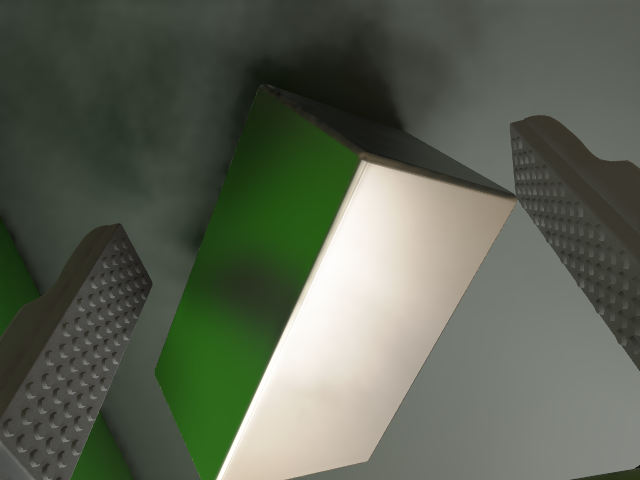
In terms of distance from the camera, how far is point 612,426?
27.9 cm

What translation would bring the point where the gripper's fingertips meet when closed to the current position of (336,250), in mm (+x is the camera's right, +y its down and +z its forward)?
(5, 10, -28)

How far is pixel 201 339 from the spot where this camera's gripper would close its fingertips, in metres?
0.049

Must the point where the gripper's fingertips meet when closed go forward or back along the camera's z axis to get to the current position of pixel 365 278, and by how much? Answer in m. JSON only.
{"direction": "back", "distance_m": 0.018}

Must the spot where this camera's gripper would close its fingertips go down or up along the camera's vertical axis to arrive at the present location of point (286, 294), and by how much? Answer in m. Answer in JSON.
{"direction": "down", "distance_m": 0.021}

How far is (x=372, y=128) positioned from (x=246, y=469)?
98 millimetres

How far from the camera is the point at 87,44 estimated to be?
156 millimetres

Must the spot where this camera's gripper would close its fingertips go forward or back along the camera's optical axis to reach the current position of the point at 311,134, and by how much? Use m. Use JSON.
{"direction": "back", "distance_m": 0.023}

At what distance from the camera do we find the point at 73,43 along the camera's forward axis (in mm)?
156

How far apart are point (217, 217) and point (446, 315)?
0.236ft

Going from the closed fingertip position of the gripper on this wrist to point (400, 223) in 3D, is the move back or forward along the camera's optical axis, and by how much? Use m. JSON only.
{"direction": "back", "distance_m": 0.021}

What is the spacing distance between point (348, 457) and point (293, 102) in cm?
11.0

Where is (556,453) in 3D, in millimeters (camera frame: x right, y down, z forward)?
(126, 114, 287)

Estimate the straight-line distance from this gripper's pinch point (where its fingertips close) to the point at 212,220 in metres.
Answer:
0.031

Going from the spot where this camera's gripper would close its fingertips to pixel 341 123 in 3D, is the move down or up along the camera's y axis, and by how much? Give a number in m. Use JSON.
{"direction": "up", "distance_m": 0.021}

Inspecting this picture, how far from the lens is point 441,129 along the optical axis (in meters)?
0.181

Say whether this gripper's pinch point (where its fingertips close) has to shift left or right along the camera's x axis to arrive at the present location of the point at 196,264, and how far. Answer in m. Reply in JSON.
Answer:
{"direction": "left", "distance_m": 0.036}

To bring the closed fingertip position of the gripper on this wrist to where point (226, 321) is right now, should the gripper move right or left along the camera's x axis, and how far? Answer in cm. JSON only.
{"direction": "left", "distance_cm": 2.4}

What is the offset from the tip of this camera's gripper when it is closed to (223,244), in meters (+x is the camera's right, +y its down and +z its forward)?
(-0.026, 0.009, 0.002)

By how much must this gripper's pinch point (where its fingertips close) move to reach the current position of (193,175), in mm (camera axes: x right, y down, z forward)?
(-42, -14, 35)
